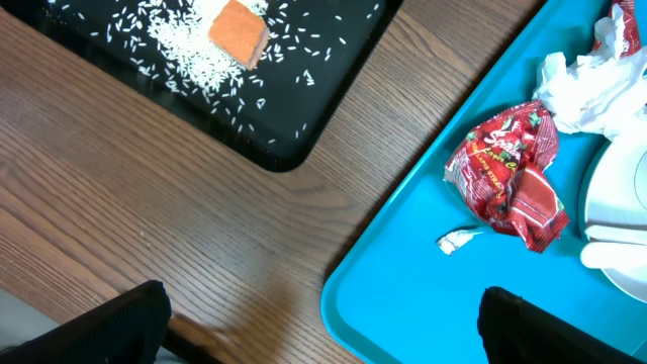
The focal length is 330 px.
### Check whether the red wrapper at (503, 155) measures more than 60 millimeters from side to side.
Yes.

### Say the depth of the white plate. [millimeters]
Close to 289 millimeters.

